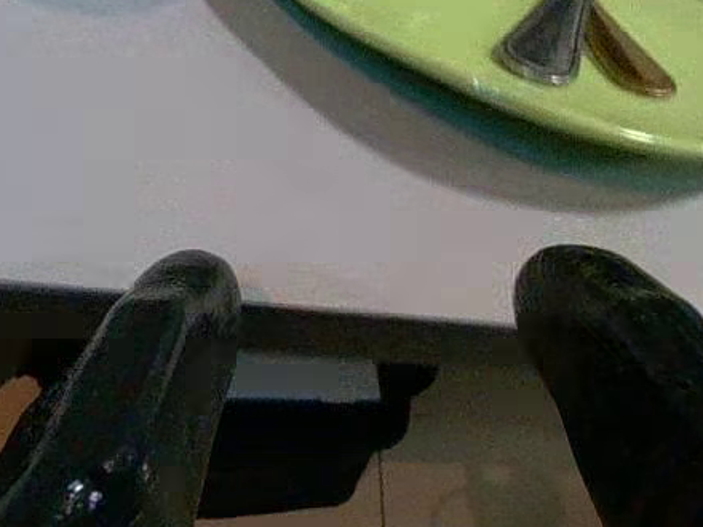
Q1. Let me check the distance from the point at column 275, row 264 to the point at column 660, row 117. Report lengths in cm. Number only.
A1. 13.0

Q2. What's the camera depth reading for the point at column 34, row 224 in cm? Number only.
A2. 13.9

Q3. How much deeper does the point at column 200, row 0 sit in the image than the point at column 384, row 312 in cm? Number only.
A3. 4.0

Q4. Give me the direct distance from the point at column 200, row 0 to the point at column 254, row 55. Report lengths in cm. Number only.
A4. 2.6

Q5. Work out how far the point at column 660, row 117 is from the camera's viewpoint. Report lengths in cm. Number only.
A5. 19.5

